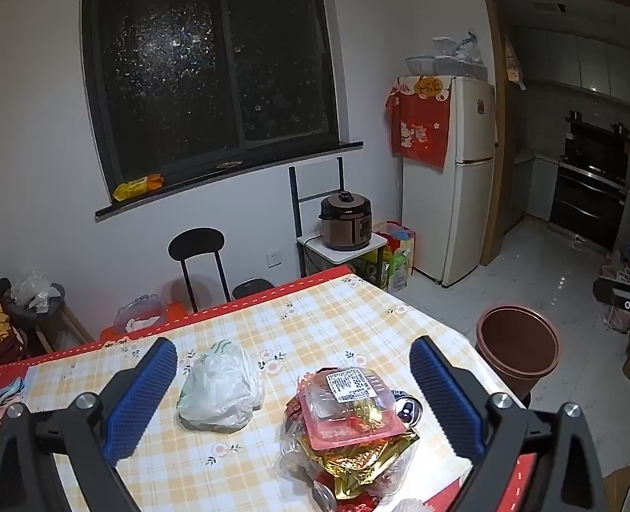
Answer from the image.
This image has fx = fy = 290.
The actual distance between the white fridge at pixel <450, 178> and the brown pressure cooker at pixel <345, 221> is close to 0.73 meters.
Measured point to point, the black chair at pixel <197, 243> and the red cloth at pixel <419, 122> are 1.45 meters apart.
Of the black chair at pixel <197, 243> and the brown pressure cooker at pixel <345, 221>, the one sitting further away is the brown pressure cooker.
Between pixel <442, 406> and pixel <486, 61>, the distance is 2.19 meters.
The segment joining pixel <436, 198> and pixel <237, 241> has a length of 1.25 meters.
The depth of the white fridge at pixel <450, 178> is 1.57 meters.
